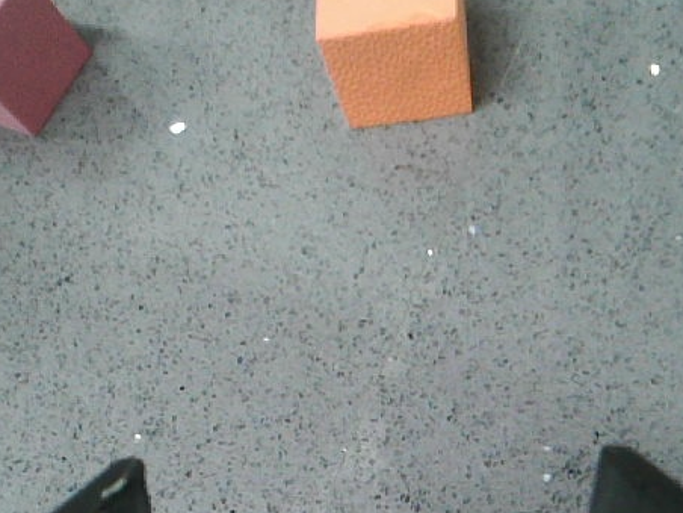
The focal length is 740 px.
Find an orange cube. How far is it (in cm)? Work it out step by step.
Position in the image: (392, 23)
Opposite edges: (320, 45), (466, 32)
Apparent size = √((466 − 320)² + (45 − 32)²) = 147 px
Real size ≈ 6.1 cm
Distance from the camera = focal length × real size / apparent size = 740 × 6.1 / 147 = 30.7 cm
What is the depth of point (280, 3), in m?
0.41
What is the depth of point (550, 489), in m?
0.28
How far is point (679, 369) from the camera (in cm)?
28.4
